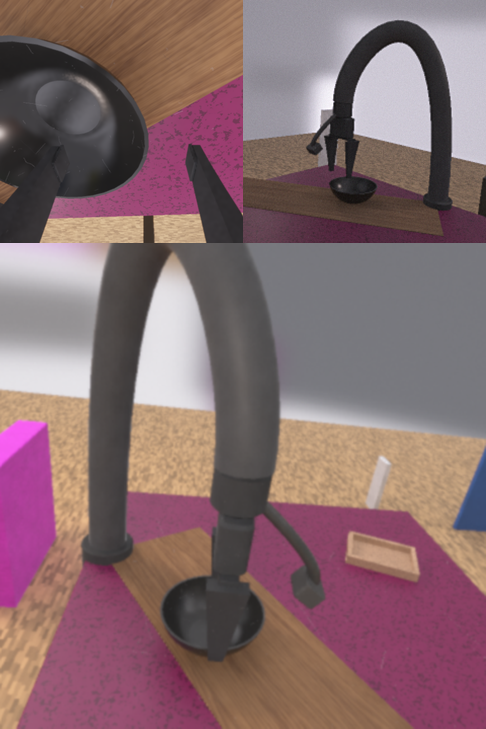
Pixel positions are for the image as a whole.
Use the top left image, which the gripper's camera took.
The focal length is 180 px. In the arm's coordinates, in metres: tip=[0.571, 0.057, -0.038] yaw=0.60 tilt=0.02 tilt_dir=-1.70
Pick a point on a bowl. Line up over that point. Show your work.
Bowl: pixel (54, 112)
Going straight down, the gripper lands at: (130, 117)
Error right in the image ≈ -0.073 m
Error up in the image ≈ -0.009 m (measured parallel to the ground, though from here the point appears above the landing spot)
Image right, in the arm's axes = (cos(yaw), sin(yaw)) = (cos(0.60), sin(0.60)) = (0.825, 0.565)
Image up, in the arm's axes = (-sin(yaw), cos(yaw)) = (-0.565, 0.825)
Move = error right * image right + error up * image up = -0.073 * (0.825, 0.565) + (-0.009) * (-0.565, 0.825) = (-0.055, -0.049) m
Goal = tip + move = (0.571, 0.057) + (-0.055, -0.049) = (0.516, 0.008) m
Distance to move = sqrt((-0.055)^2 + (-0.049)^2) = 0.074 m
Lined up before the move (within 0.02 m)? 0.074 >= 0.02, so no
